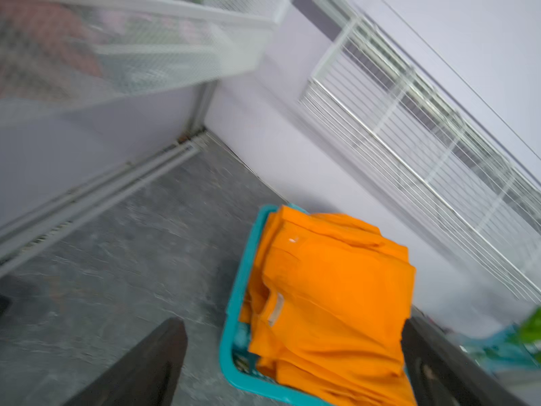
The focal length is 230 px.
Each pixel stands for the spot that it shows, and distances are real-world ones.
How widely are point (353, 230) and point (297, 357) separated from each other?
0.196m

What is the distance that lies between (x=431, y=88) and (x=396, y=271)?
30.4 centimetres

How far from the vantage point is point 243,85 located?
0.522 meters

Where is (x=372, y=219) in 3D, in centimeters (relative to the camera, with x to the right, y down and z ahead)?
(27.9, 4.2, 60.2)

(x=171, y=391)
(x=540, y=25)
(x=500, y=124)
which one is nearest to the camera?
(x=171, y=391)

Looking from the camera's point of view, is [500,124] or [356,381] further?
[500,124]

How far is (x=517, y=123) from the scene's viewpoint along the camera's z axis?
0.374m

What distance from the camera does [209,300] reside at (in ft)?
1.286

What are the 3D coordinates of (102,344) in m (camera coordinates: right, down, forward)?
(-0.207, 0.164, 0.301)

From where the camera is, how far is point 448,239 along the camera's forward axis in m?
0.556

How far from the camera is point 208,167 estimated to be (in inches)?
21.97

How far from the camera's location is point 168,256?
15.79 inches

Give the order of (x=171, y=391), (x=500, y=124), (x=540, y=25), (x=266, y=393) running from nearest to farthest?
(x=171, y=391) < (x=266, y=393) < (x=540, y=25) < (x=500, y=124)

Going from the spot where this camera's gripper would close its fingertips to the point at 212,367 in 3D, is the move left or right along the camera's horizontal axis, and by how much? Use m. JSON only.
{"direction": "left", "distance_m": 0.090}

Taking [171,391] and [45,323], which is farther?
[45,323]

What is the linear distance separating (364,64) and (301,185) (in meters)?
0.300

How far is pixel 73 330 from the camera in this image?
29.6 cm

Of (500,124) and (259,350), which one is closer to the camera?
(259,350)

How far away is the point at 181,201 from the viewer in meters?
0.473

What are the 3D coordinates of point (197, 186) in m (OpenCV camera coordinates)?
(-0.158, -0.034, 0.512)

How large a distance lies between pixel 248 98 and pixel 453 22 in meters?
0.400

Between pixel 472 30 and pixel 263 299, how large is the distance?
51.0 cm

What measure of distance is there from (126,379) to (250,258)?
0.951ft

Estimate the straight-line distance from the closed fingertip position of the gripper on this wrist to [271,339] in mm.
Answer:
216

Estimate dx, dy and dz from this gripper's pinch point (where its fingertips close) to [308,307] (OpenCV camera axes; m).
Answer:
(0.047, 0.089, 0.224)

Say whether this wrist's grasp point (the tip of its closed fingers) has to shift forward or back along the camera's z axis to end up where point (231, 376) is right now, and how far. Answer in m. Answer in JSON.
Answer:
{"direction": "forward", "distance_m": 0.157}

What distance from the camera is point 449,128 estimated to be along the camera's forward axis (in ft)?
1.355
